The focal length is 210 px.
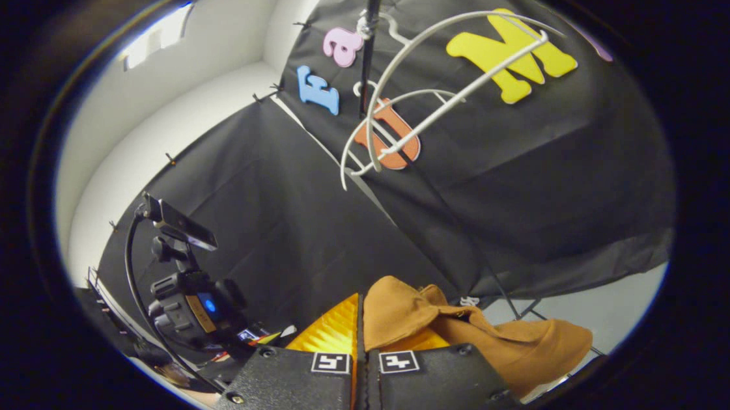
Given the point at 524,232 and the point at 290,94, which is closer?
the point at 524,232

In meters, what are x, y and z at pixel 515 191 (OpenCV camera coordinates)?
(0.515, -0.059, 0.585)

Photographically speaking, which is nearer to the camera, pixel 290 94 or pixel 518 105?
pixel 518 105

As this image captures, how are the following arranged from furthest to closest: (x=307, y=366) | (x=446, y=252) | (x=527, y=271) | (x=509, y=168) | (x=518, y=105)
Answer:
1. (x=446, y=252)
2. (x=527, y=271)
3. (x=509, y=168)
4. (x=518, y=105)
5. (x=307, y=366)

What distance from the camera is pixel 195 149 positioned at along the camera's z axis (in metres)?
0.878

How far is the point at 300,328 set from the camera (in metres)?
0.995

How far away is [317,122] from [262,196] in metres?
0.549

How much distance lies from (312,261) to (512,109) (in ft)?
3.870

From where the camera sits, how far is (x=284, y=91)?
1.053 metres

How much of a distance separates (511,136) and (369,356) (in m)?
0.698

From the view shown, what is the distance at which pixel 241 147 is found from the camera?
3.318 feet

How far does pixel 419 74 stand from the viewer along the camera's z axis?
0.558 meters

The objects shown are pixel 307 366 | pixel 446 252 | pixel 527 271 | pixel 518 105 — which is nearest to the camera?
pixel 307 366

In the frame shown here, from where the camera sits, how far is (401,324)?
9.8 centimetres

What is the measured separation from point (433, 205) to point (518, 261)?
47.9 centimetres

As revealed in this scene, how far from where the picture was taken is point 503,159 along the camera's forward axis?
56.1 cm

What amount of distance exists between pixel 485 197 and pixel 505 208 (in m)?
0.092

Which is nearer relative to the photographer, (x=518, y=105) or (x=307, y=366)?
(x=307, y=366)

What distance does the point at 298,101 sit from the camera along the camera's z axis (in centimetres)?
103.1

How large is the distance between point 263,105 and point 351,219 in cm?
98.2

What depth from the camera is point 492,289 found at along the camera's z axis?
31.28 inches

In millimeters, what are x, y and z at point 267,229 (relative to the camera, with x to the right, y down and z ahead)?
(-530, 147, 1046)

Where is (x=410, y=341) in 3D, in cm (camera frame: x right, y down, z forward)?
(2.3, 7.8, 8.4)
